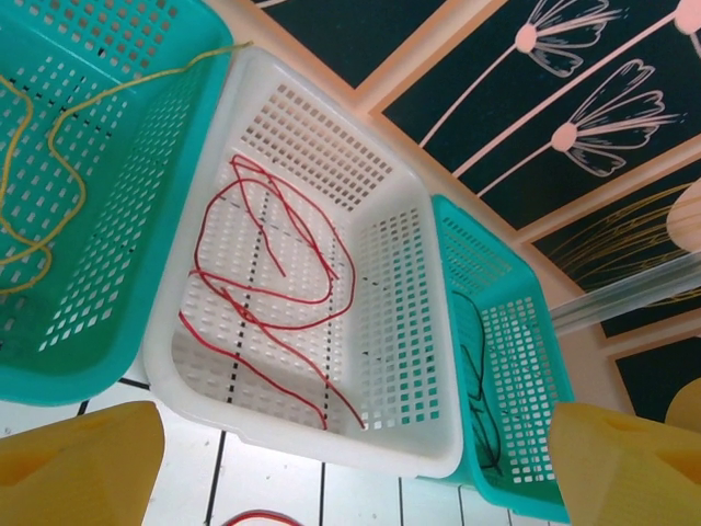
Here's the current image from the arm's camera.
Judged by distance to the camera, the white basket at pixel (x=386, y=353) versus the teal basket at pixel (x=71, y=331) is farther.
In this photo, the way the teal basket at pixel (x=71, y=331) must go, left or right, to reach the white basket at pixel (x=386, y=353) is right.
